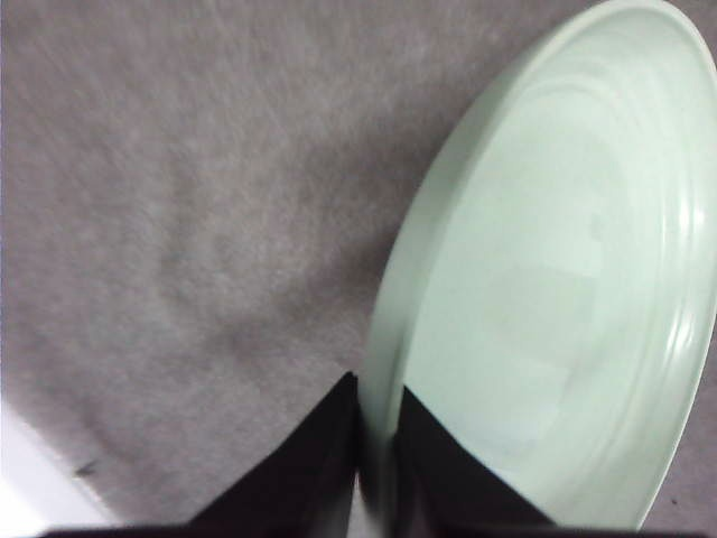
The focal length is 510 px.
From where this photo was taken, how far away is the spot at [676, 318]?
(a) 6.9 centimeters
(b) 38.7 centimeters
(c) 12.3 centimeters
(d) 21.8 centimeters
d
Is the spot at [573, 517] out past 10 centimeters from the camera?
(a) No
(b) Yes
b
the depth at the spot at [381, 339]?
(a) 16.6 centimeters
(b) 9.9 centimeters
b
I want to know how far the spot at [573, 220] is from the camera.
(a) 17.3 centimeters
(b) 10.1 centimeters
a
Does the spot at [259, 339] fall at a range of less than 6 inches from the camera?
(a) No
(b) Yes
a
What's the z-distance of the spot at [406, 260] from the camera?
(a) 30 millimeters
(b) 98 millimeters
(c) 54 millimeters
b
